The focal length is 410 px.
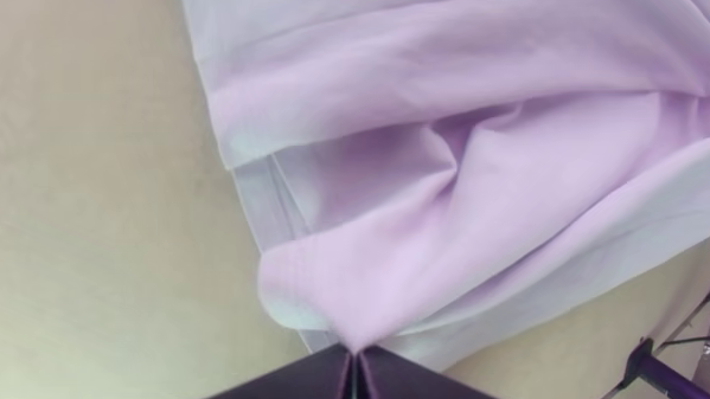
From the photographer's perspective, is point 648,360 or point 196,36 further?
point 648,360

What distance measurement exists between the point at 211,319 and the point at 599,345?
1.075ft

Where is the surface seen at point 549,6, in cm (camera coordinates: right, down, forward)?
(11.2, -11.6, 20.1)

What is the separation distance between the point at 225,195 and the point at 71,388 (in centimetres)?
14.3

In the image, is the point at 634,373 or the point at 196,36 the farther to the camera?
the point at 634,373

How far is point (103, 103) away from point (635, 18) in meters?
0.333

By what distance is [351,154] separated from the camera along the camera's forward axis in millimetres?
194

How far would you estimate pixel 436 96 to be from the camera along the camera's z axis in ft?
0.604

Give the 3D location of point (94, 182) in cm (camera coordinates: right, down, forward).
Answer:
(-11.7, -1.1, 15.8)

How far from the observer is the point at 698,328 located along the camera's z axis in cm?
41.6

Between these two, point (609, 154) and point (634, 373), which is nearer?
point (609, 154)

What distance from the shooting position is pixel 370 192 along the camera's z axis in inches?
7.77

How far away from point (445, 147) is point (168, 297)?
155mm

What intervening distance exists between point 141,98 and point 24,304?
0.398 ft

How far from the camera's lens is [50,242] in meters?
0.154

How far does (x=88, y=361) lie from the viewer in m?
0.170

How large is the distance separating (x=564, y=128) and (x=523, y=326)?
13.1 centimetres

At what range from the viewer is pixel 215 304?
188 mm

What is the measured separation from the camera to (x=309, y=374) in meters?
0.076

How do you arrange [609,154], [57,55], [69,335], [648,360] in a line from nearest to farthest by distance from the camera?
[57,55] → [69,335] → [609,154] → [648,360]

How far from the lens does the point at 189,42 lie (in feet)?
0.526

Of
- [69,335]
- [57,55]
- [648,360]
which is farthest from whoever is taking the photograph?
[648,360]

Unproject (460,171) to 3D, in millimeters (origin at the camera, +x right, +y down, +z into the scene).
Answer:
(52, -15, 200)
